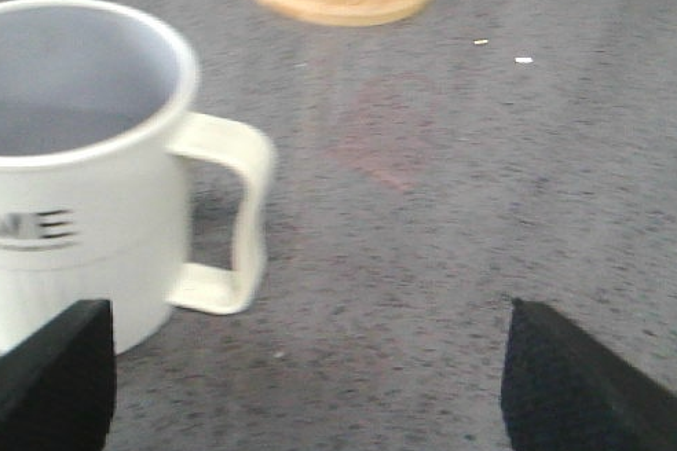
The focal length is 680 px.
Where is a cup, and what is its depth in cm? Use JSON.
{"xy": [52, 168], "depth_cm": 16.5}
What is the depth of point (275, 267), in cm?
27.2
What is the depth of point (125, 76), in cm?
23.1
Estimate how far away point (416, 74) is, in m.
0.380
